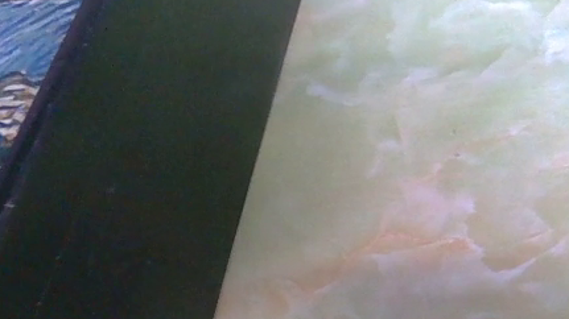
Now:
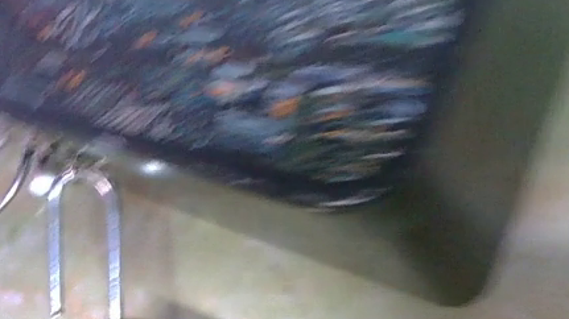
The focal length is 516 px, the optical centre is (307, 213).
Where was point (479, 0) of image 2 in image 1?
[26, 154]
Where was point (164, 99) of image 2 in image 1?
out of view
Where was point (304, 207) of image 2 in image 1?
moved
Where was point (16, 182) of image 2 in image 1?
out of view
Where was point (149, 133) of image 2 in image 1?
out of view
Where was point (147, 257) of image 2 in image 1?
out of view
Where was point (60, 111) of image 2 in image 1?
out of view
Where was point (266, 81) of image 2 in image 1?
out of view
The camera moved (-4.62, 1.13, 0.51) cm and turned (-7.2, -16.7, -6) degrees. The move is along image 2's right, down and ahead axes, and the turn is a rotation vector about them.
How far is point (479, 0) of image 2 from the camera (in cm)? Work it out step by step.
Match in image 1: (26, 154)
Lens distortion: small
Corrected for the turn = (26, 154) rotated by (7.2, 16.7, 6) degrees = (204, 77)
Shift in x = 204 - 479 = -275 px
Pixels from centre = 204 - 307 = -103 px
Depth = (focal length · move right - pixels from centre · move ahead) / shift = (516 · (-4.62) - (-103) · 0.51) / (-275) = (-2383.92 - (-52.53)) / (-275) = -2331.39 / (-275) = 8.5 cm
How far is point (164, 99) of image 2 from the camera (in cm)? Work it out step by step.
Match in image 1: out of view, so can't triangulate
Depth by eye ≈ 11.2 cm
